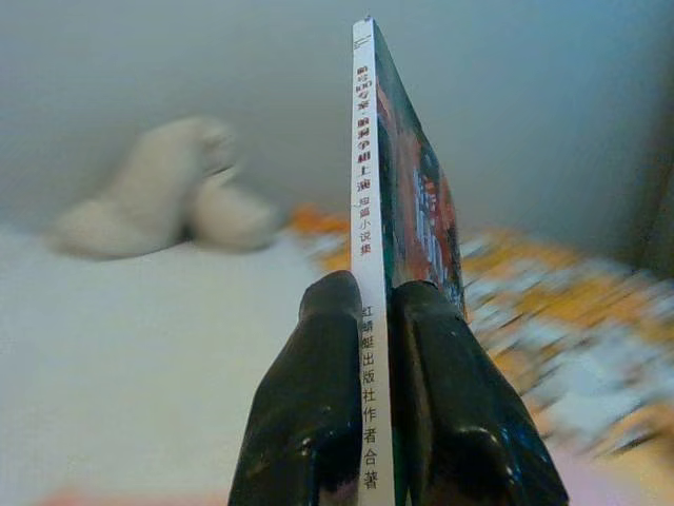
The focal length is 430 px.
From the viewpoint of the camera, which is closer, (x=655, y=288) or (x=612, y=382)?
(x=612, y=382)

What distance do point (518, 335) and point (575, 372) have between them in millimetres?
120

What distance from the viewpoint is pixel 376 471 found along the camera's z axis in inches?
2.80

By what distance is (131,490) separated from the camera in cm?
39.2

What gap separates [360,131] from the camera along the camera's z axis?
117mm

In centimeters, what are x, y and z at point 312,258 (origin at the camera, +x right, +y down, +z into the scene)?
(-6.3, 0.8, 102.6)

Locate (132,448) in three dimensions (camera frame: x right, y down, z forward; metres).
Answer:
(-0.212, 0.198, 0.439)

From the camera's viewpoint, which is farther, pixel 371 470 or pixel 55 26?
pixel 55 26

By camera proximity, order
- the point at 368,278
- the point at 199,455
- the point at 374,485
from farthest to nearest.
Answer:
the point at 199,455, the point at 368,278, the point at 374,485

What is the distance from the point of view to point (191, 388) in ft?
1.789

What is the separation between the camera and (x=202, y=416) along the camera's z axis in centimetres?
49.6

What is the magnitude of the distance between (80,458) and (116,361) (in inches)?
6.97

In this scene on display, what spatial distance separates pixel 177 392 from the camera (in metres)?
0.533

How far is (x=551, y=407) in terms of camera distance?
550 millimetres

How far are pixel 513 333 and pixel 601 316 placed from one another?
10.01 inches

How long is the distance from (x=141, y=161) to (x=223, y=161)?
0.596 feet

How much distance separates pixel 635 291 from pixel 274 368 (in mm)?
1186

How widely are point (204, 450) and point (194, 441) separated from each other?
18 millimetres

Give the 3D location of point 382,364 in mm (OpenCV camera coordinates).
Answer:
(8, 20, 80)

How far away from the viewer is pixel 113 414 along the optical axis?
484mm

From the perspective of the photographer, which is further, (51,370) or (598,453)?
(51,370)

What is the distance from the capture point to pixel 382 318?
0.281ft

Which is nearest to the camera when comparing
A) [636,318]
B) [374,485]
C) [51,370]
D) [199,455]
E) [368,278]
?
[374,485]
